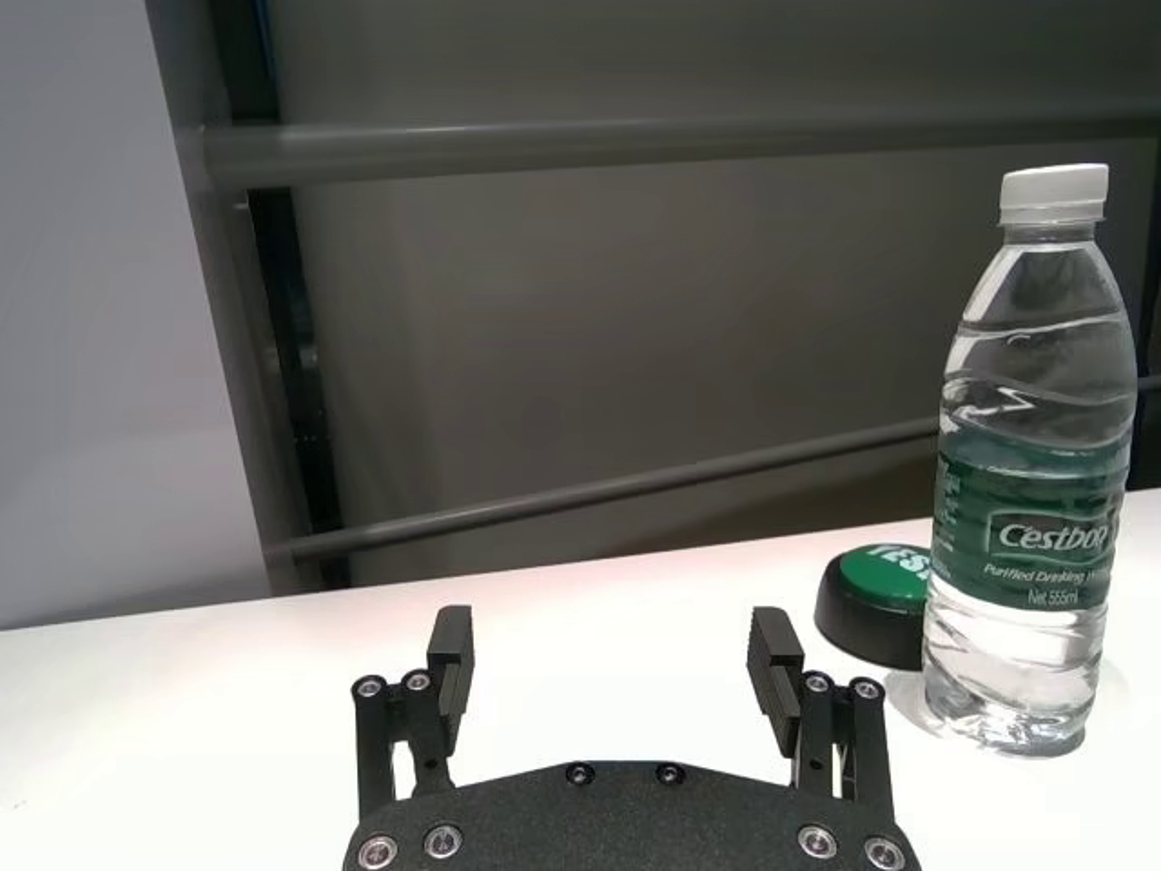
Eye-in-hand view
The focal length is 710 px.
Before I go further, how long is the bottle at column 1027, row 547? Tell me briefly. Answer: Probably 0.216 m.
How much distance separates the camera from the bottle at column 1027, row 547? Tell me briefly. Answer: Approximately 0.252 m.
